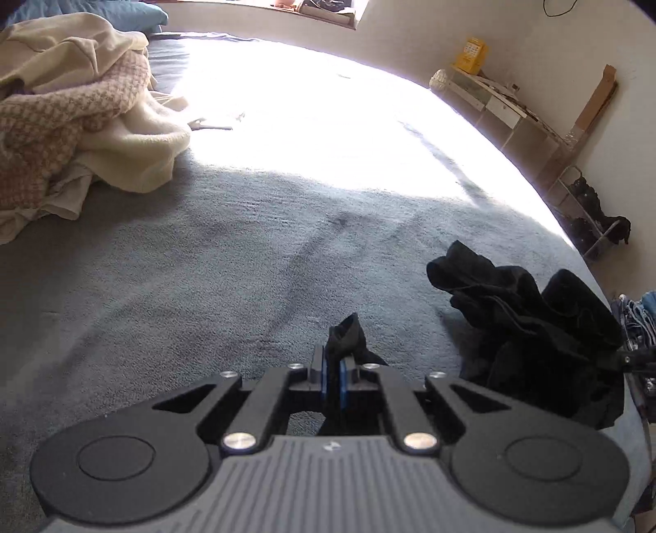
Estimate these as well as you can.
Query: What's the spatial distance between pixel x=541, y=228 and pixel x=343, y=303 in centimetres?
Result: 60.1 cm
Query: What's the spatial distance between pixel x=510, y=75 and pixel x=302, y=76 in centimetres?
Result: 186.3 cm
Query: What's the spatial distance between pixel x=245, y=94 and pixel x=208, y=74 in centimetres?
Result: 15.7 cm
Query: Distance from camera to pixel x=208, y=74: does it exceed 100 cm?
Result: no
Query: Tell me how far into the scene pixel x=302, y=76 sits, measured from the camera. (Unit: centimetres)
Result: 66.5 cm
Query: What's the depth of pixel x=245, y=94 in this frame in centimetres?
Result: 49.4 cm
